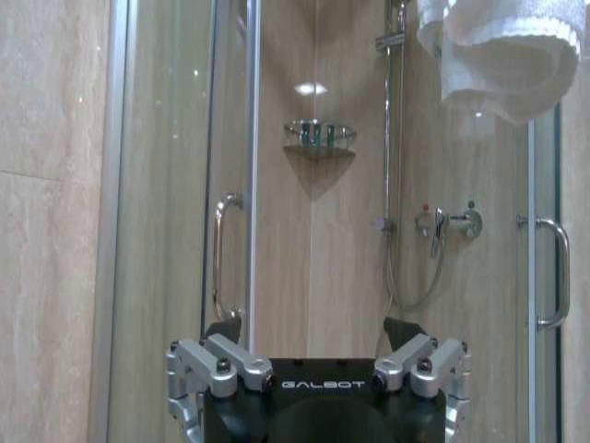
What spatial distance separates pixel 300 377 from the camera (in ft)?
0.422

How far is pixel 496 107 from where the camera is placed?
369 mm

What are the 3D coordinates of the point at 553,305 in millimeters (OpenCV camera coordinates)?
(451, 104, 520)

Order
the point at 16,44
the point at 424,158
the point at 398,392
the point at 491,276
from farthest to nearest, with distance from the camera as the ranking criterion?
the point at 424,158 > the point at 491,276 > the point at 16,44 > the point at 398,392

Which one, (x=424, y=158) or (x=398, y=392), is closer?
(x=398, y=392)

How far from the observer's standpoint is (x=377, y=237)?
3.779ft

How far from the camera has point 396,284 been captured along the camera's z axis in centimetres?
108.9

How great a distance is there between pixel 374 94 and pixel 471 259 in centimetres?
59.3

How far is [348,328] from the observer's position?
3.924 feet

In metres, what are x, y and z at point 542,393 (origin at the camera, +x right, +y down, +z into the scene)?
(0.424, 0.217, 0.511)

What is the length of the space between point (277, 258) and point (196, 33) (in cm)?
75.5

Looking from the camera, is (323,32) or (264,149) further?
(323,32)

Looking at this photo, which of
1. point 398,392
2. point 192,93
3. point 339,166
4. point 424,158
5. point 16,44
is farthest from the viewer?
point 339,166

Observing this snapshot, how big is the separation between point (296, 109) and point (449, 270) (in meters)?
0.763

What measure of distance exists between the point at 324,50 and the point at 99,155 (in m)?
1.006

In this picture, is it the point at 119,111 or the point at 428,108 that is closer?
the point at 119,111

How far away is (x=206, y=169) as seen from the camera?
48.7cm

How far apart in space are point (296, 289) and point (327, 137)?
1.646ft

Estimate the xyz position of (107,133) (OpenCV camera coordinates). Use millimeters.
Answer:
(-448, -164, 702)

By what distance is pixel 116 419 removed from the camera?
0.636 metres

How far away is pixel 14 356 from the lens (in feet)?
1.923

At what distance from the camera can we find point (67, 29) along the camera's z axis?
655 millimetres

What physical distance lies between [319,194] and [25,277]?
3.283ft
